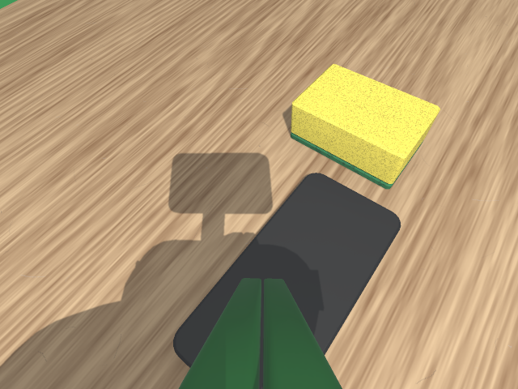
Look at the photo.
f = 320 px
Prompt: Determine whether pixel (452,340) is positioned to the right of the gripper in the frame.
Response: Yes.

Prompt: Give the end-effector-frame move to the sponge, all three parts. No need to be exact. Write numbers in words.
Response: Seven centimetres to the right; five centimetres up; thirteen centimetres forward.

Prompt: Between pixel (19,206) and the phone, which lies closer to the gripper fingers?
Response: The phone.

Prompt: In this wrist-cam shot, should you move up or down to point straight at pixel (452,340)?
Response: Down.

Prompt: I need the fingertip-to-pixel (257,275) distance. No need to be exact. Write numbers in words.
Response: Nine centimetres.

